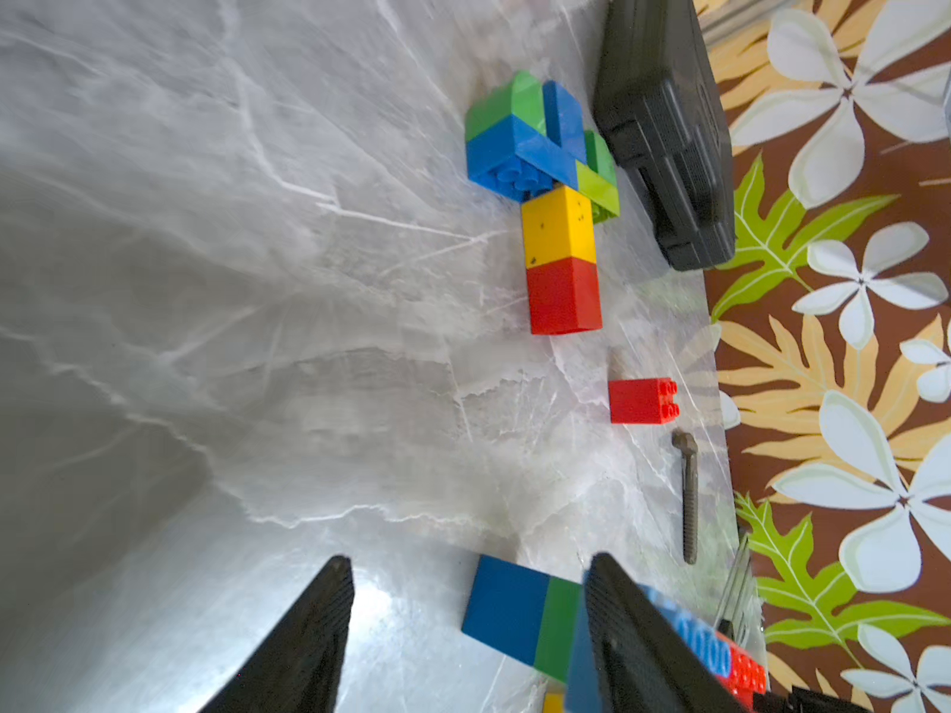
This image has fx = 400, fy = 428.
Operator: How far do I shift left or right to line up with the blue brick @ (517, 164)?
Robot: From here, 1.0in right.
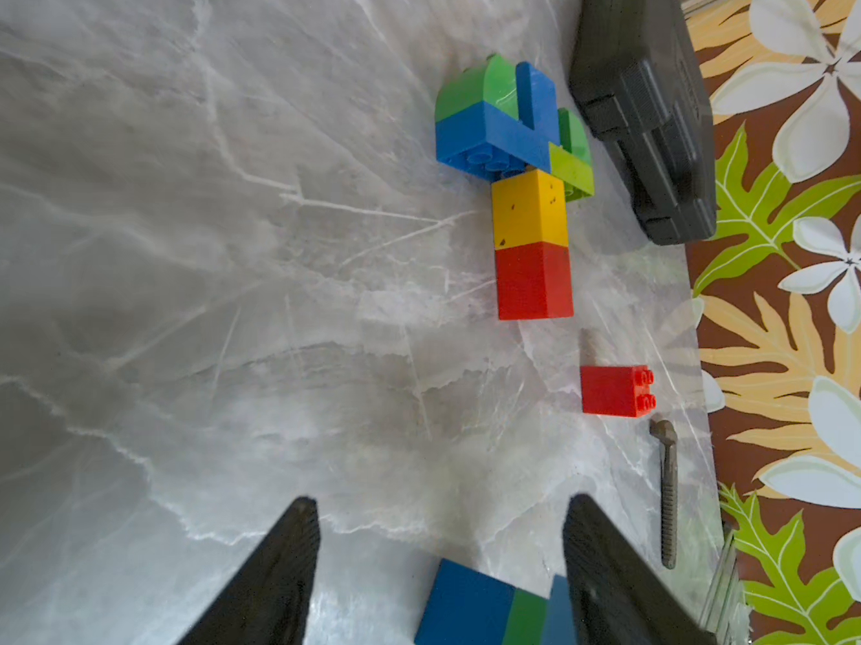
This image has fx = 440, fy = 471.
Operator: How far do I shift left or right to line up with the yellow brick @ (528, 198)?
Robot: From here, 1.9in right.
